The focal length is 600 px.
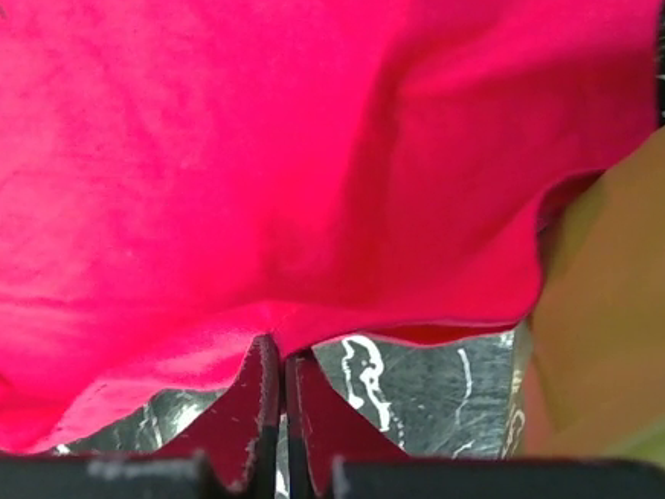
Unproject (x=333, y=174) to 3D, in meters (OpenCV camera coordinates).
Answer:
(0.000, -0.031, 0.256)

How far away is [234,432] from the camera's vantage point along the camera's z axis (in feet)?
0.279

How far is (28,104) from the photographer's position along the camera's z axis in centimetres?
28.5

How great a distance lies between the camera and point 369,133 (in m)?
0.246

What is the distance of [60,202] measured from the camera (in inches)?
11.92

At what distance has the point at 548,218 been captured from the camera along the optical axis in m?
0.233

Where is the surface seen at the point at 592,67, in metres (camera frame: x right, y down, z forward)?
(0.090, -0.063, 0.216)

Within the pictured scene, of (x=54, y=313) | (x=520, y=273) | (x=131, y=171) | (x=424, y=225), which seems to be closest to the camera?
(x=520, y=273)

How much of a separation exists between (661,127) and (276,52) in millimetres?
144

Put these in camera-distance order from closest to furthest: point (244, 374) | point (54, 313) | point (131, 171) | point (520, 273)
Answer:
point (244, 374) → point (520, 273) → point (131, 171) → point (54, 313)

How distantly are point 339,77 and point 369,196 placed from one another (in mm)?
50

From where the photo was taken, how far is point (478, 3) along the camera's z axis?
0.718 ft

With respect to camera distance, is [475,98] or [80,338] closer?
[475,98]

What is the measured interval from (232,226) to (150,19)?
0.097 meters

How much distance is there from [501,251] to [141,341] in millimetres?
197

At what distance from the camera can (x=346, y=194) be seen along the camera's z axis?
258 mm

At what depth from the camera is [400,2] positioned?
0.223 m

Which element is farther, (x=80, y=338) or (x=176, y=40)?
(x=80, y=338)

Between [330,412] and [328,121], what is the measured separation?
0.173m

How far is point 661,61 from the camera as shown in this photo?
8.27 inches

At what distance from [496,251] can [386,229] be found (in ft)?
0.157

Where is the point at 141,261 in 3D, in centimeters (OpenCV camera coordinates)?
(-9.9, 0.6, 30.2)

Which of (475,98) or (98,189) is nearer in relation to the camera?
(475,98)
